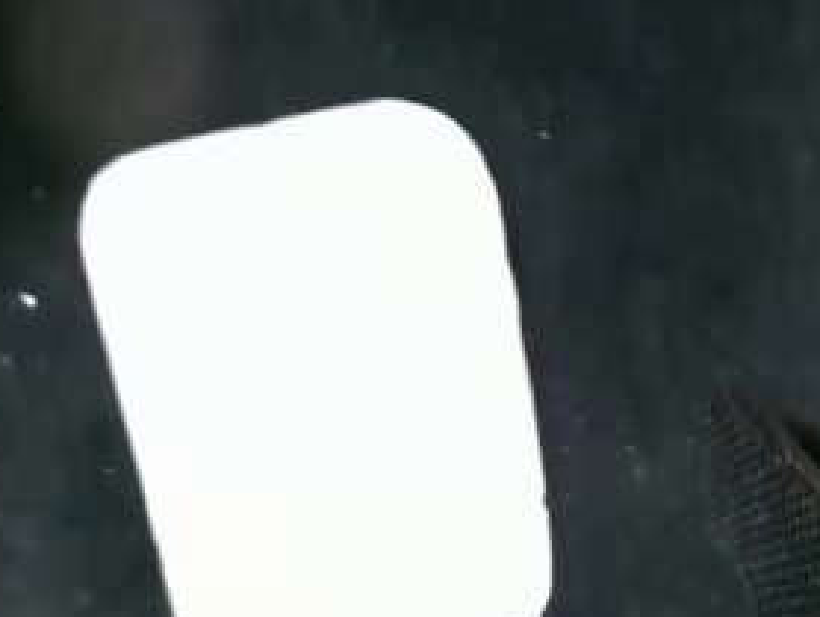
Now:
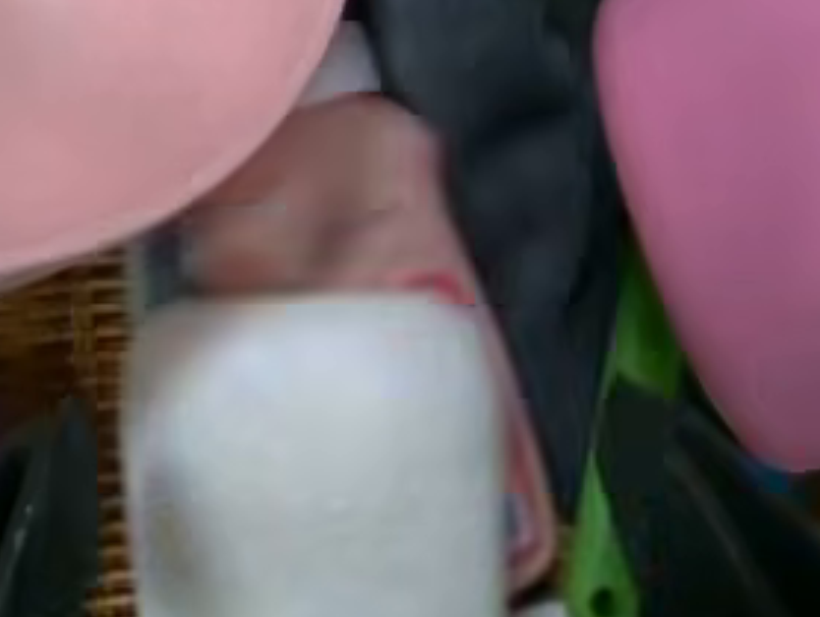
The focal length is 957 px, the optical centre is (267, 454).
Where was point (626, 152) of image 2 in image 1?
out of view
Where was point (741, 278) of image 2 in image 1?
out of view
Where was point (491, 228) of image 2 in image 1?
out of view
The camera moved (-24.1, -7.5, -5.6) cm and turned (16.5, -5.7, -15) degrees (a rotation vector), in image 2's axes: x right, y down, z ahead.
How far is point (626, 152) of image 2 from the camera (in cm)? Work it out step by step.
Match in image 1: out of view, so can't triangulate
Estimated depth ≈ 12.0 cm
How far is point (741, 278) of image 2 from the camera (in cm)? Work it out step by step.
Match in image 1: out of view, so can't triangulate
Estimated depth ≈ 11.8 cm
